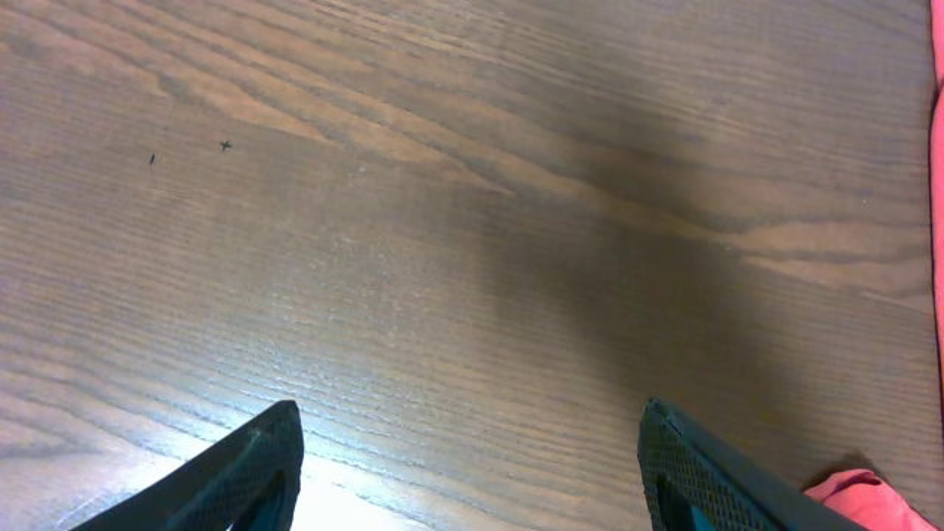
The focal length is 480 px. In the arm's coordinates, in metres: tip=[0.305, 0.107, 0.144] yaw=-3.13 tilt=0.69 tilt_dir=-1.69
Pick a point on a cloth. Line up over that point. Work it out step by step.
Cloth: at (853, 493)
Going straight down, the gripper lands at: (437, 407)
Gap right in the image ≈ 0.219 m
Gap up in the image ≈ -0.044 m
Image right, in the arm's axes = (cos(yaw), sin(yaw)) = (cos(-3.13), sin(-3.13)) = (-1.000, -0.012)
Image up, in the arm's axes = (-sin(yaw), cos(yaw)) = (0.012, -1.000)
Move = gap right · image right + gap up · image up = 0.219 · (-1.000, -0.012) + (-0.044) · (0.012, -1.000) = (-0.220, 0.041) m
Goal = tip + move = (0.305, 0.107) + (-0.220, 0.041) = (0.085, 0.148) m
Length of the move = √((-0.220)² + 0.041²) = 0.224 m
Lined up before moving (within 0.02 m)? 0.224 ≥ 0.02, so no
